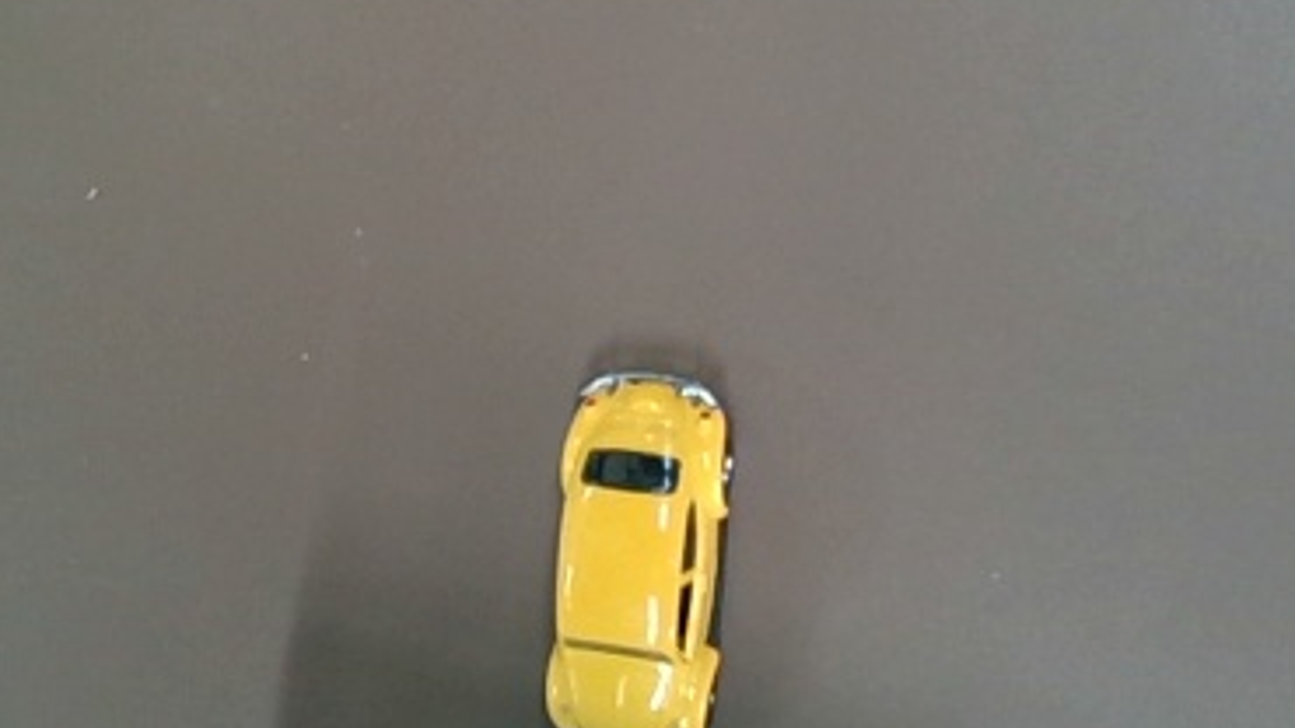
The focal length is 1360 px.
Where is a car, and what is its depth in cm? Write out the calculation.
Position in the image: (642, 561)
Edges: (553, 557), (717, 570)
Apparent size = sqrt((717 - 553)^2 + (570 - 557)^2) = 165 px
Real size ≈ 4.5 cm
Distance = focal length * real size / apparent size = 1360 * 4.5 / 165 = 37.1 cm
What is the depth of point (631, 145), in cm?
38.1
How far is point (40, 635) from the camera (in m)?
0.46
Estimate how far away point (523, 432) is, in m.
0.40
